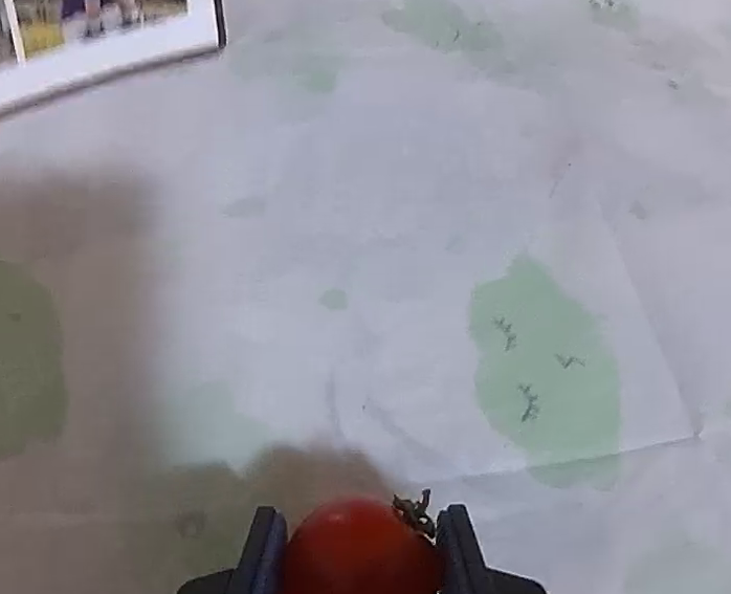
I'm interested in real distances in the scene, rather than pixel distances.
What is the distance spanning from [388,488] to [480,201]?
10.5cm

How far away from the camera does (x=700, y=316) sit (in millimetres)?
192

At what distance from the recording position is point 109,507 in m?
0.133

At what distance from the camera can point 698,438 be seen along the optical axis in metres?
0.164

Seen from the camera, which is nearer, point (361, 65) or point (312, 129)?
point (312, 129)

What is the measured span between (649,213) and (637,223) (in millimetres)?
10

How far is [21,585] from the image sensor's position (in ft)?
0.385

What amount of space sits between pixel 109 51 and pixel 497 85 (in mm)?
157

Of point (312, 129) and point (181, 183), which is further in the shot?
point (312, 129)

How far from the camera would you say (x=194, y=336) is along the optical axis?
164mm

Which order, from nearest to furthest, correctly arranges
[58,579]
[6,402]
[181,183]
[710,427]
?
1. [58,579]
2. [6,402]
3. [710,427]
4. [181,183]

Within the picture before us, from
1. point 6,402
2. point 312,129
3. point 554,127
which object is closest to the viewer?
point 6,402

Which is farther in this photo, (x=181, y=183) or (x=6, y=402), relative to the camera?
(x=181, y=183)

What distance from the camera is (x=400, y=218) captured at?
0.655 feet

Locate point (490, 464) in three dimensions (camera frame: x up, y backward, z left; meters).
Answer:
(-0.041, -0.152, -0.031)

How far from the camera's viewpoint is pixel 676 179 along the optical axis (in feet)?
0.775

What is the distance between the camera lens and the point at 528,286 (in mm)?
189

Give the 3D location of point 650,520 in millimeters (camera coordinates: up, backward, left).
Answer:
(-56, -147, -74)

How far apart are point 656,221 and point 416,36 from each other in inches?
5.24

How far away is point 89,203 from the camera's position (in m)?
0.189

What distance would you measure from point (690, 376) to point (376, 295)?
98 mm

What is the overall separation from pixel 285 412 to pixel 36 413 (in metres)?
0.064

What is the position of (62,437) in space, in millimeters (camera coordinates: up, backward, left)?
(-33, -141, 74)
